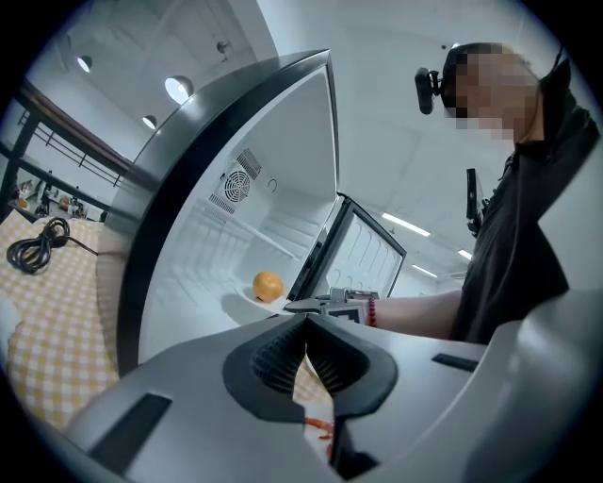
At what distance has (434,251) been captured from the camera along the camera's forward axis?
4.076 m

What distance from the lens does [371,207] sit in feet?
13.568

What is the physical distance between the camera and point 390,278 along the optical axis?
56.4cm

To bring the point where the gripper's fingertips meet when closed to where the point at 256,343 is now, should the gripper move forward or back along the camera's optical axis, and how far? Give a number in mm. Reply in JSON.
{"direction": "back", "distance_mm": 48}

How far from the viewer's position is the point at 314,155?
30.9 cm

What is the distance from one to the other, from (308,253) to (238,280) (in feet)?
0.844

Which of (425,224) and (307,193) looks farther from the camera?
(425,224)

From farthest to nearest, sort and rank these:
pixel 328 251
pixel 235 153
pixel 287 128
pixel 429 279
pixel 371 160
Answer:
pixel 429 279
pixel 371 160
pixel 328 251
pixel 235 153
pixel 287 128

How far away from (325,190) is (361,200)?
13.790ft

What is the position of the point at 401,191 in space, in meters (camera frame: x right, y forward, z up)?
(2.410, 3.006, 1.269)

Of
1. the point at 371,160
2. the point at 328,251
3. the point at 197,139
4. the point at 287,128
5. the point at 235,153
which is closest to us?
the point at 197,139

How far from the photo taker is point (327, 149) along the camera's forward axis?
279 millimetres

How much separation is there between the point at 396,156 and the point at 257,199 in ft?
10.640

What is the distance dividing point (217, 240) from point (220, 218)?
63mm

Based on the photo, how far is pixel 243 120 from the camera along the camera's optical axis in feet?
0.300

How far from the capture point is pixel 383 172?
2.860 m

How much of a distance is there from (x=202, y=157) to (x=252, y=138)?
30.2 centimetres

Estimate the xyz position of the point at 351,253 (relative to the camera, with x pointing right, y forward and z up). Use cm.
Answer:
(16.6, 47.9, -3.8)

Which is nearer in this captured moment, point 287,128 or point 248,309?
point 287,128

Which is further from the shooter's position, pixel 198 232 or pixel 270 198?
pixel 270 198

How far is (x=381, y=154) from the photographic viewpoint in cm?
251.3

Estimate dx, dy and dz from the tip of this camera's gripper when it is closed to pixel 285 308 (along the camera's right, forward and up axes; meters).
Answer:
(-0.046, 0.173, -0.087)

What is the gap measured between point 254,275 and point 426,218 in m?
4.561

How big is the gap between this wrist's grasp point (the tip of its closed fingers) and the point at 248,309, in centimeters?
26.8

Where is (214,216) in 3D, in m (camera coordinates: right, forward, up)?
(-0.231, 0.329, 0.067)

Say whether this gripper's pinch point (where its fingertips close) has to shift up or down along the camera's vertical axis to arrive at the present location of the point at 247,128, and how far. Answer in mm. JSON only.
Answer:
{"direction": "up", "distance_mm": 152}

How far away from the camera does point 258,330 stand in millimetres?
77
